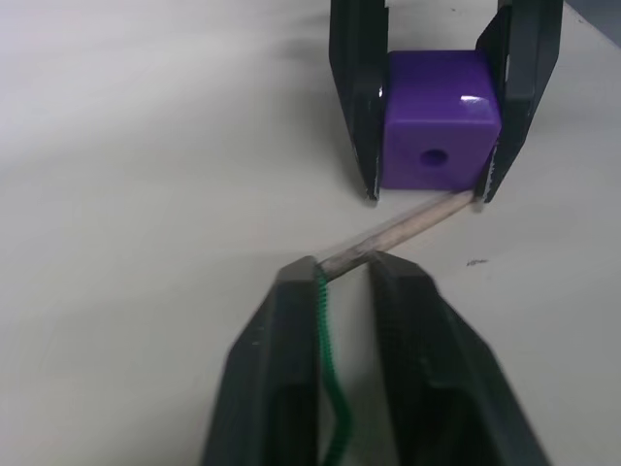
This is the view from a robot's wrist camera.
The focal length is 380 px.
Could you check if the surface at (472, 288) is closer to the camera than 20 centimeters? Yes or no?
Yes.
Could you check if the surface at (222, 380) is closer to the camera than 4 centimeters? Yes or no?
No.
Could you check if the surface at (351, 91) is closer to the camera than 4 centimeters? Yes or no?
No.
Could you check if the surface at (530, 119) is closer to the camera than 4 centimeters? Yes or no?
No.
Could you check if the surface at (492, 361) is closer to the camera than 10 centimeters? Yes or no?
Yes.
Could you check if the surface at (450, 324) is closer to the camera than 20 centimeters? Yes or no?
Yes.
